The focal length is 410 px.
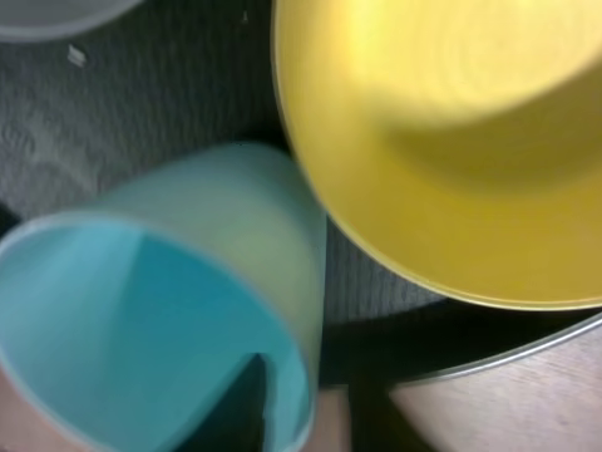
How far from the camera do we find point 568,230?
114 mm

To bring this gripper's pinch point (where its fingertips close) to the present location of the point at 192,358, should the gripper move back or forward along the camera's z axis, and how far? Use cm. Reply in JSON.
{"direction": "forward", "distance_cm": 2.6}

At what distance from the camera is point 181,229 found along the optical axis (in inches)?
2.66

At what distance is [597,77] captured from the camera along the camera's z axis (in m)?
0.114

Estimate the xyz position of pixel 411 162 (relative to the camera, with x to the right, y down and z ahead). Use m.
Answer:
(0.036, -0.020, 0.131)

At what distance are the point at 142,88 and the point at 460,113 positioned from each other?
110 mm

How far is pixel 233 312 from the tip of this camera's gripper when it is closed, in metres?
0.040

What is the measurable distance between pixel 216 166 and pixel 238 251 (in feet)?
0.136

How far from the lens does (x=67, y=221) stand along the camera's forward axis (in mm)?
69

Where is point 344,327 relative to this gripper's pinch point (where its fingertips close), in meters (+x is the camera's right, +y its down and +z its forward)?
(0.018, 0.009, 0.082)

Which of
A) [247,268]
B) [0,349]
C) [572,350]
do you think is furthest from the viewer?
[572,350]

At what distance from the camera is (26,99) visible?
0.157 meters

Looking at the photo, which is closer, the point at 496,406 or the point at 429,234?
the point at 429,234

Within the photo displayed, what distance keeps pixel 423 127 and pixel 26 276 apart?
0.379 feet

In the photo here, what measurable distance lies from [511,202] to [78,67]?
156 millimetres

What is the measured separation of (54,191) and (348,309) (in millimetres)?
136

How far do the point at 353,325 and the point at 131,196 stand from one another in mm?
122

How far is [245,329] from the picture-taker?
123mm

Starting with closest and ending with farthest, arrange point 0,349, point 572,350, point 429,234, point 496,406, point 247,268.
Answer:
point 247,268 < point 0,349 < point 429,234 < point 572,350 < point 496,406

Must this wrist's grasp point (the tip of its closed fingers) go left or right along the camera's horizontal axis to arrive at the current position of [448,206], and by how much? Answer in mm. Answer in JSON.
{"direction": "right", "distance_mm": 45}

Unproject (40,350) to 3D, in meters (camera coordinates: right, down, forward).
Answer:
(-0.064, 0.031, 0.100)

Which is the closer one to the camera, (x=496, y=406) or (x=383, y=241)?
(x=383, y=241)

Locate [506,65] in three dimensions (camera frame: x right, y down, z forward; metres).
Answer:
(0.060, -0.047, 0.117)

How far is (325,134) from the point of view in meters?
0.100

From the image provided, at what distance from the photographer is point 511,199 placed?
0.419ft

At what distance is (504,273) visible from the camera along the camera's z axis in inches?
4.25

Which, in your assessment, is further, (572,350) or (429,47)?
(572,350)
